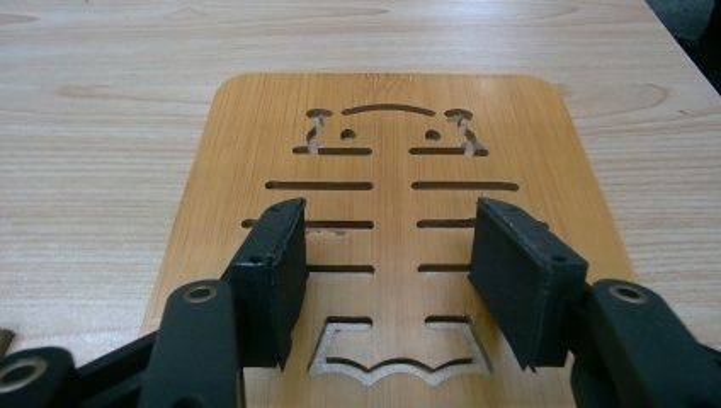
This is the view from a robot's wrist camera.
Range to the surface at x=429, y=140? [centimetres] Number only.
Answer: 14.3
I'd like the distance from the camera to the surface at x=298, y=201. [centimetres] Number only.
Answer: 9.2
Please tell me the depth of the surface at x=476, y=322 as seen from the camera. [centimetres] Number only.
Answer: 10.2
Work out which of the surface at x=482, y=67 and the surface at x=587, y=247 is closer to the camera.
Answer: surface at x=587, y=247
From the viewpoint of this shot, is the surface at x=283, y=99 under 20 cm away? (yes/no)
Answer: Yes.
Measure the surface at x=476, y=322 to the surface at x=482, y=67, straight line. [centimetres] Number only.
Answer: 11.5
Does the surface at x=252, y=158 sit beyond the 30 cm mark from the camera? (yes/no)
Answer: No.
